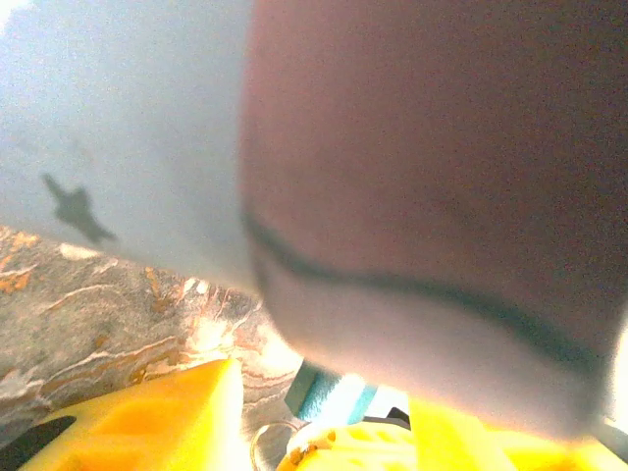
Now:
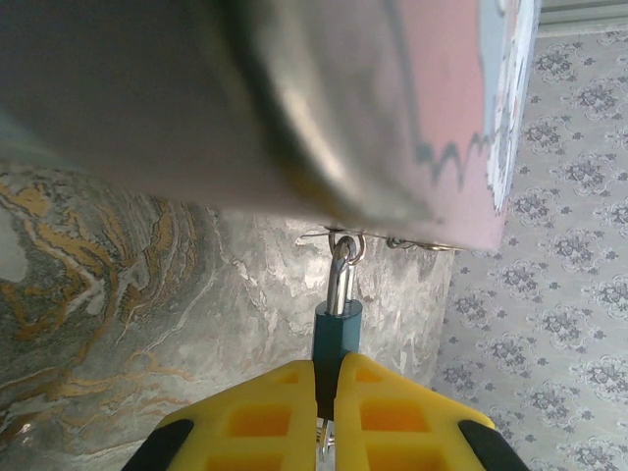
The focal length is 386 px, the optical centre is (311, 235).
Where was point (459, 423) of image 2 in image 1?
on the gripper
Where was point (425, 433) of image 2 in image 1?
on the gripper
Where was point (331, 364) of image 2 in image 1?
on the gripper
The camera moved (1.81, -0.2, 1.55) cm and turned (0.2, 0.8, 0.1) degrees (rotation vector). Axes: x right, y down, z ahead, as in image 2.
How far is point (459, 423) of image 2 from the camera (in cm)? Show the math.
Match in image 1: it moves with the camera, so can't triangulate
Depth by eye ≈ 6.2 cm
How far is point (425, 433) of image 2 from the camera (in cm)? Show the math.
Match in image 1: it moves with the camera, so can't triangulate
Depth by eye ≈ 6.0 cm
